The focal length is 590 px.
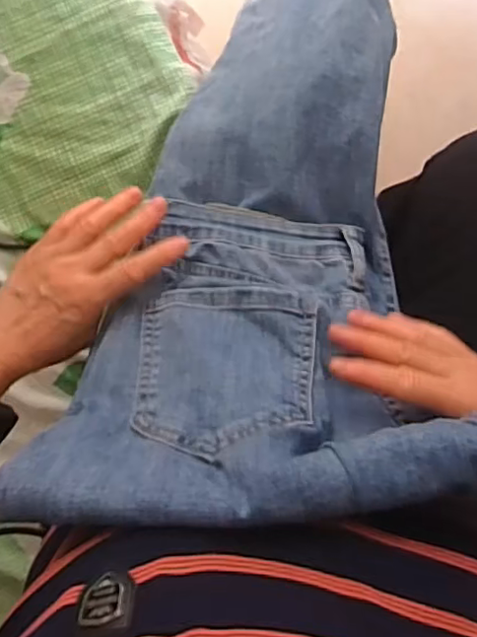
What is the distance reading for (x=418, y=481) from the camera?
0.945 feet

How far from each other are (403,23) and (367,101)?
60.3 cm

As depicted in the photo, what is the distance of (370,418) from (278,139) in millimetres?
231

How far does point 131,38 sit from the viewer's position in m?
0.54

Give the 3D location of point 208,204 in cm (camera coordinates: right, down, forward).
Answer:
(-2.5, -9.4, 47.9)

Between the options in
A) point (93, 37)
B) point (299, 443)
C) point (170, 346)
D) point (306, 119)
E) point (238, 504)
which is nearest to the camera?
point (238, 504)

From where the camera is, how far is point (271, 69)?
19.49 inches

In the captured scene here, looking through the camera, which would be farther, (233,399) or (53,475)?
(233,399)

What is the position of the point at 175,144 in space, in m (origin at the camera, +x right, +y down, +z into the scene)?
(-0.055, -0.153, 0.506)

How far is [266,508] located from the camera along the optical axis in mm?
282

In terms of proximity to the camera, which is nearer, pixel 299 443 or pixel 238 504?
pixel 238 504

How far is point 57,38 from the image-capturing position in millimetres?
534

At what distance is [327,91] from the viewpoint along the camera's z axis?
479mm

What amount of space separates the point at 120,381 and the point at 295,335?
0.397ft

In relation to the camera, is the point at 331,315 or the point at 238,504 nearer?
the point at 238,504

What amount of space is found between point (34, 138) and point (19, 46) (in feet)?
0.29

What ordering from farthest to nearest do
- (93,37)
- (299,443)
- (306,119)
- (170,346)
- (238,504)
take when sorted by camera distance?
(93,37) → (306,119) → (170,346) → (299,443) → (238,504)

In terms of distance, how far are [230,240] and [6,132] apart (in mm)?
269

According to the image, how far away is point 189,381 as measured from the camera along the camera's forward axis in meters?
0.38

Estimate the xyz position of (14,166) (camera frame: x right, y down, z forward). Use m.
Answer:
(-0.219, -0.149, 0.560)

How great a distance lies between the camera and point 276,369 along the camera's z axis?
1.275ft

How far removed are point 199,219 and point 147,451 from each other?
0.20 metres

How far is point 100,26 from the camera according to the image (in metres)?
0.53
